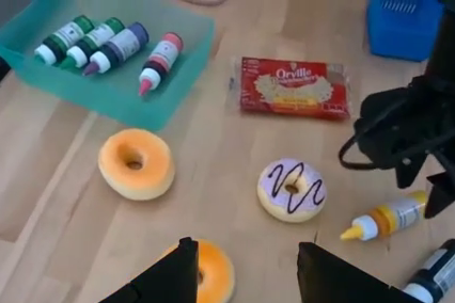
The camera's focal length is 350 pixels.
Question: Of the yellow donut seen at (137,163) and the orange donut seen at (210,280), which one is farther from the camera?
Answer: the yellow donut

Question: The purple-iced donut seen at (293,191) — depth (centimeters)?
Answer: about 41.7 cm

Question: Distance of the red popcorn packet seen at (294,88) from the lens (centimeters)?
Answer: about 51.4 cm

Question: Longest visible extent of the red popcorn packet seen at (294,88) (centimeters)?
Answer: about 16.6 cm

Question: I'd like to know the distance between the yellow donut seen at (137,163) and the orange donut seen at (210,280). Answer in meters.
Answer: about 0.179 m

